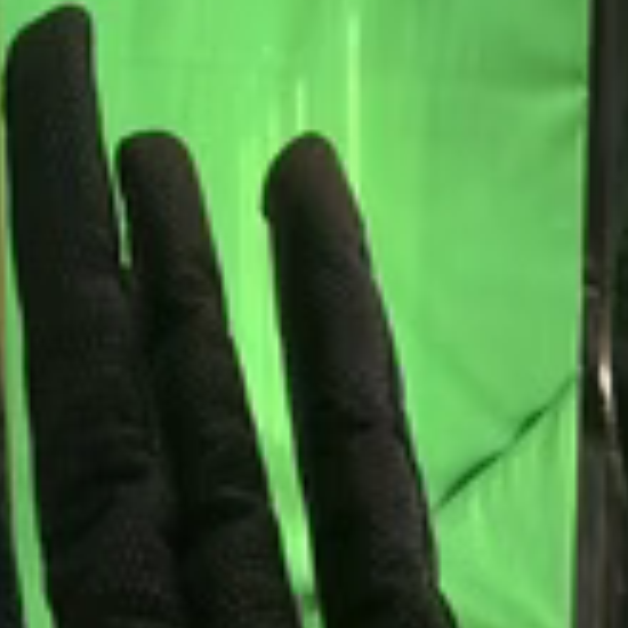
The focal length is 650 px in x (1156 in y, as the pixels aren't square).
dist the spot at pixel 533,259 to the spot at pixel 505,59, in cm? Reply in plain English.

The vector from the spot at pixel 533,259 to the spot at pixel 505,59 has a length of 22.8 centimetres.

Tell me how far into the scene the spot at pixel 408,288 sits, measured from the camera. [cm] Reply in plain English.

The spot at pixel 408,288 sits 130.2 centimetres from the camera.

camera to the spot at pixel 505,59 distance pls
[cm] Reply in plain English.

The spot at pixel 505,59 has a depth from the camera of 133.7 centimetres.

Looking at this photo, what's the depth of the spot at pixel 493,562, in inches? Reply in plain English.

Along the camera's viewing axis, the spot at pixel 493,562 is 52.7 inches out.

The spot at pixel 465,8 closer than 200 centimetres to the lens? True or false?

true

